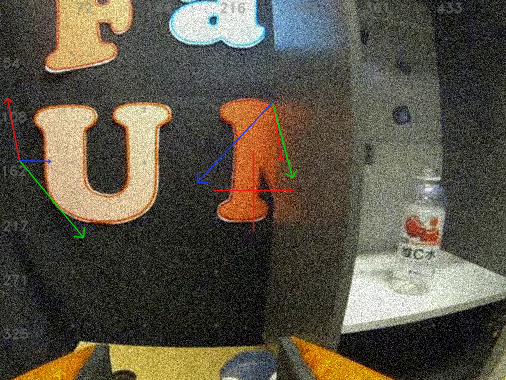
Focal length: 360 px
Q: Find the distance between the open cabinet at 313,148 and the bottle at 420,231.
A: A straight line from the open cabinet at 313,148 to the bottle at 420,231 would be 8.1 inches long.
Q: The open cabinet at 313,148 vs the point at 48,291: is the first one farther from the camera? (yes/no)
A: no
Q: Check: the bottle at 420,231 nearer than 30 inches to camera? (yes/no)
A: yes
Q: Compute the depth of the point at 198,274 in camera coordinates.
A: As far as I can tell, the point at 198,274 is 31.4 inches from the camera.
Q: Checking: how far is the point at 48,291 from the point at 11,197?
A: The distance separating the point at 48,291 and the point at 11,197 is roughly 11.3 inches.
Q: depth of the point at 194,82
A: Seen from the camera, the point at 194,82 lies at a depth of 29.9 inches.
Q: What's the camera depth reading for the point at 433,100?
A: From the lens, the point at 433,100 is about 27.0 inches away.
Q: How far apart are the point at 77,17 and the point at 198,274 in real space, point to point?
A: The Euclidean distance from the point at 77,17 to the point at 198,274 measures 30.2 inches.
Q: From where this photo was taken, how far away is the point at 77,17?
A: The point at 77,17 sits 27.1 inches from the camera.
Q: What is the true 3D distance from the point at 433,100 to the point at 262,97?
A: The estimated distance from the point at 262,97 to the point at 433,100 is 15.4 inches.
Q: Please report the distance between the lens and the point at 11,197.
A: The scene depth at the point at 11,197 is 27.9 inches.
